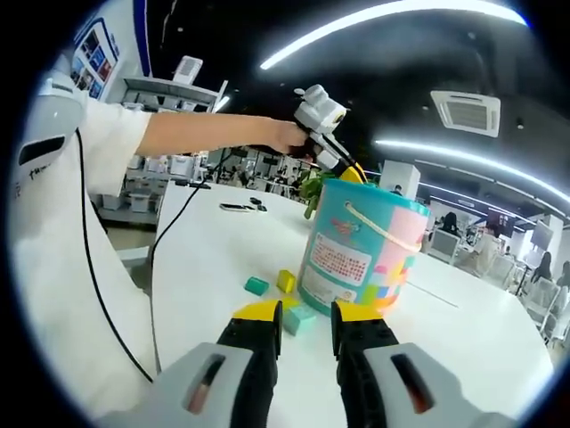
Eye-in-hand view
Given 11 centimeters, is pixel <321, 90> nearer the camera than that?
No
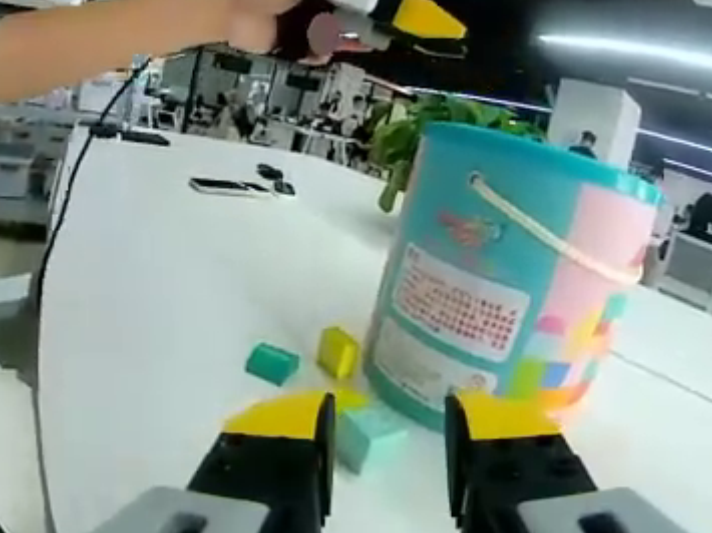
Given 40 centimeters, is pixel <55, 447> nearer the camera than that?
Yes
